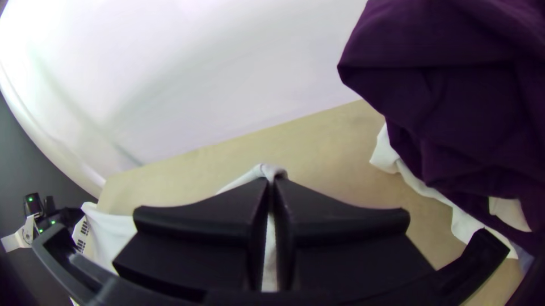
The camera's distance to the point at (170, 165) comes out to 37.5cm.
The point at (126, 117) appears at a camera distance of 45.0cm.
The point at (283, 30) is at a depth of 28.5cm.
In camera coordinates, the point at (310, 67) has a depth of 32.6cm.
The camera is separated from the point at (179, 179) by 32.7cm.
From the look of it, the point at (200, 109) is 41.0cm from the camera.
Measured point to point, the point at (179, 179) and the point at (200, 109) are 16.2cm apart.
